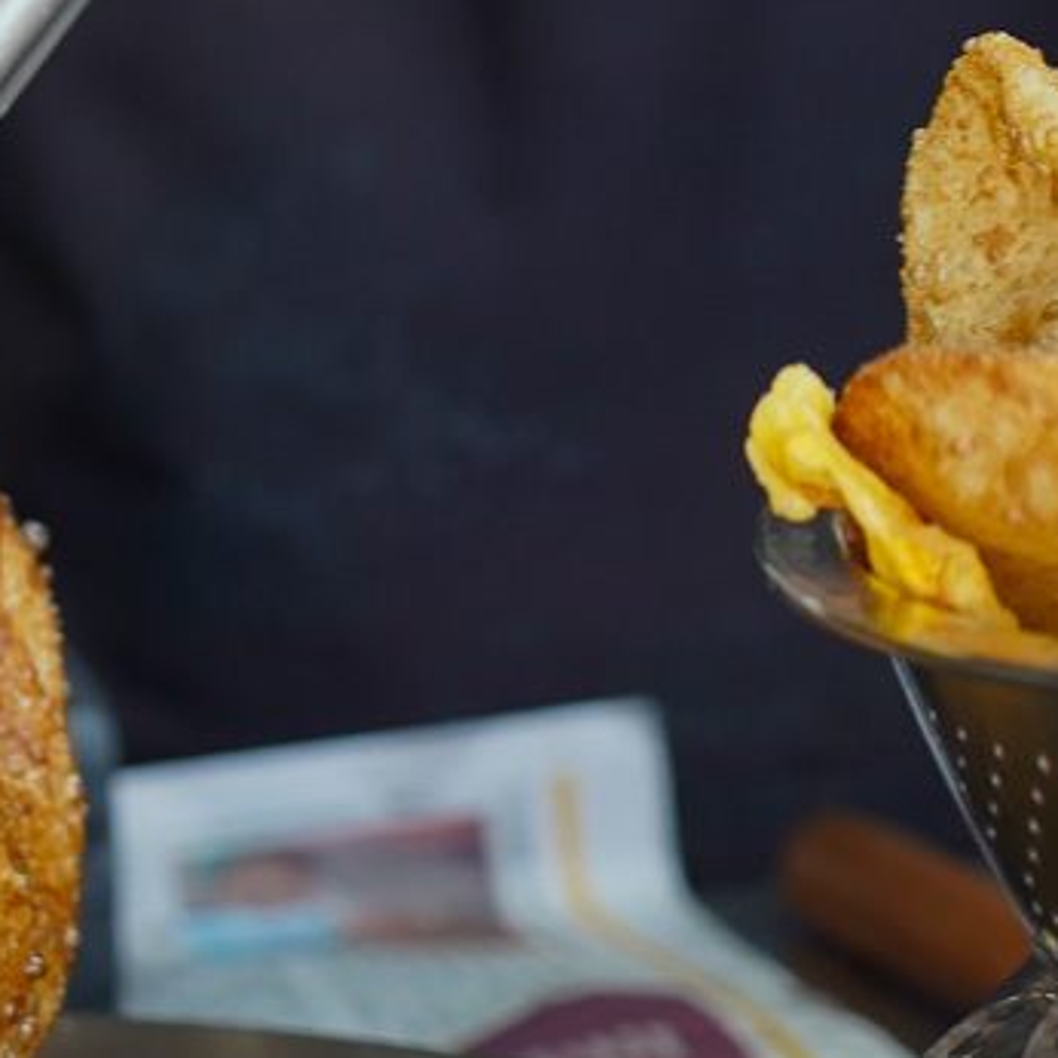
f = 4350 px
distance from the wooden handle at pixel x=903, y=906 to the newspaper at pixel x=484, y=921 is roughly 11 centimetres
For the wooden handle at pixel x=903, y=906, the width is 3 centimetres.
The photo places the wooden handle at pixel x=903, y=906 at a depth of 95 centimetres.
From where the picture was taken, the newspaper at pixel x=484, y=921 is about 103 centimetres away.
